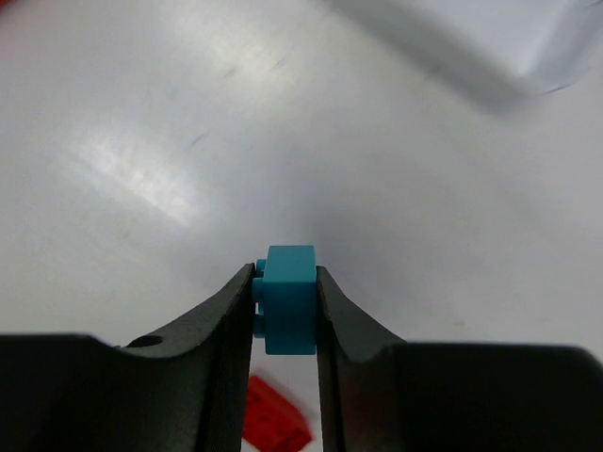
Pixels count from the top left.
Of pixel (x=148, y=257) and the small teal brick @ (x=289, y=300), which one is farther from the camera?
pixel (x=148, y=257)
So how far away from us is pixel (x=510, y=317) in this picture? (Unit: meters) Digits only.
0.265
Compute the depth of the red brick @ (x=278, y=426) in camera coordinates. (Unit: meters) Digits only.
0.242
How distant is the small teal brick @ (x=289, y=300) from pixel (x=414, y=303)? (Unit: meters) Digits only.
0.157
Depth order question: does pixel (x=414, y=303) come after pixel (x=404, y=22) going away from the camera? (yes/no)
yes
